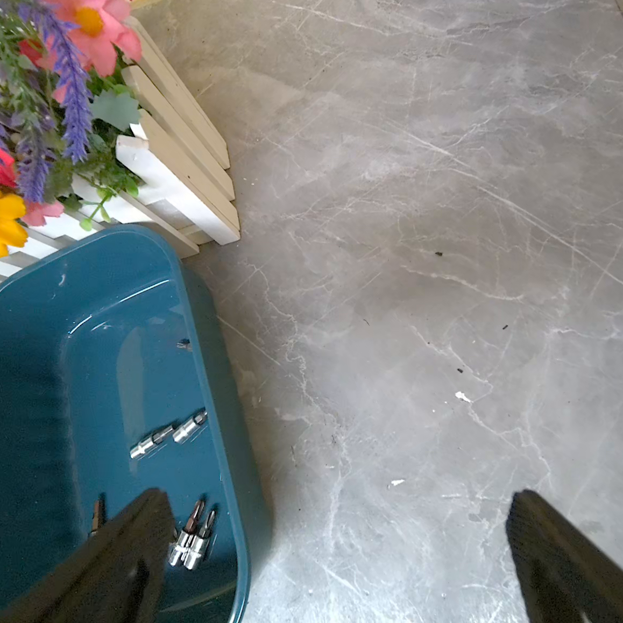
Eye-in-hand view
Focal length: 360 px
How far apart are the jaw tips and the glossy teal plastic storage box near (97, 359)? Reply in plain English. The distance separating the glossy teal plastic storage box from the fingertips is 28.0 centimetres.
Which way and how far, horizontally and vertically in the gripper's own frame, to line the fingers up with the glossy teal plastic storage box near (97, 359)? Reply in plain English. To line the gripper up with the glossy teal plastic storage box near (97, 359) in its own frame, it should move 19.6 centimetres to the left and 8.5 centimetres down.
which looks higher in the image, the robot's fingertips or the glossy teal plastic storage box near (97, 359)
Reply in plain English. In the image, the glossy teal plastic storage box near (97, 359) appears higher than the robot's fingertips.
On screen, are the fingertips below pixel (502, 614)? No.
